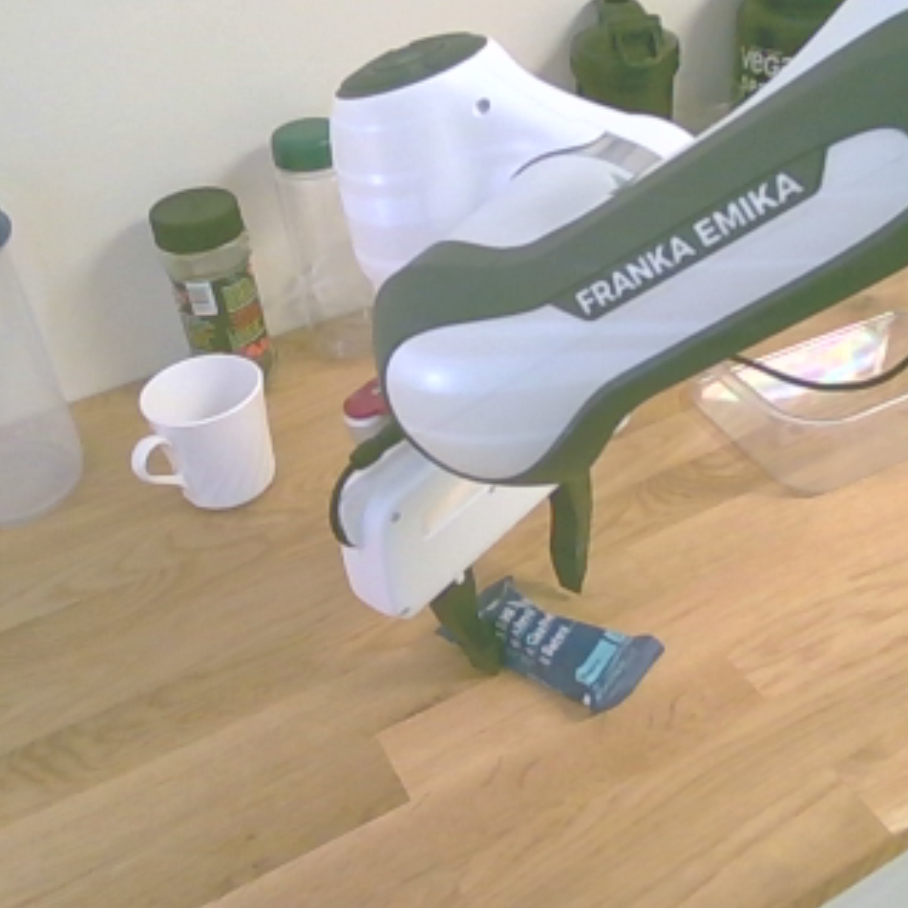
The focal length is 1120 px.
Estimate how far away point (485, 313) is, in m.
0.373
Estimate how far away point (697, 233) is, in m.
0.328
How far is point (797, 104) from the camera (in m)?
0.302
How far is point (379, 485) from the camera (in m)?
0.532
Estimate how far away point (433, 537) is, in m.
0.559
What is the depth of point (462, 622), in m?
0.612
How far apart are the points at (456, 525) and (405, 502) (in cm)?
4.5
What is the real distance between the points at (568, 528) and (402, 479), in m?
0.168
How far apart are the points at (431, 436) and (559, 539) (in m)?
0.294
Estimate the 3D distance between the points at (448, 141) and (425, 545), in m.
0.202
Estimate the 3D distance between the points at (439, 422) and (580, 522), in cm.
28.6
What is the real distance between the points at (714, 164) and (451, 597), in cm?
33.9
